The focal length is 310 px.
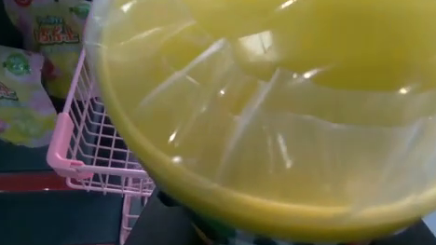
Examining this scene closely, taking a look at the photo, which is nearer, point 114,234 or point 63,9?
point 63,9

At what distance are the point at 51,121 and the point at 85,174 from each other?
0.764 ft

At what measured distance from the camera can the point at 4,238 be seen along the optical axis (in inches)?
34.96

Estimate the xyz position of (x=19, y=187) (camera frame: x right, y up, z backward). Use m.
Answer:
(-0.371, -0.123, -0.603)

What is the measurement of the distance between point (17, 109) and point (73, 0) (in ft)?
0.70

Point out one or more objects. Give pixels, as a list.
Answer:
- yellow-lidded can (303, 99)

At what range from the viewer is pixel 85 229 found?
2.994 feet

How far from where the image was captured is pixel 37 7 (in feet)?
1.87

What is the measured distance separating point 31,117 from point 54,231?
496 mm

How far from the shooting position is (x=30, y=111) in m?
0.54

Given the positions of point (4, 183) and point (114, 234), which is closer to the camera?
point (4, 183)

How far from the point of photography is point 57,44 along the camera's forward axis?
0.60 metres

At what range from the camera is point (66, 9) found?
57.1 centimetres

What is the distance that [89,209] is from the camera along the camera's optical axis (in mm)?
940

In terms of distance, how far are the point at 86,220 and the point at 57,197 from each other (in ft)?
0.38

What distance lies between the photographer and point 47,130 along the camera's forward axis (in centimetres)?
58.5

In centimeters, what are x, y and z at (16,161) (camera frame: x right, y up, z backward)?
(-37.1, -7.3, -59.6)
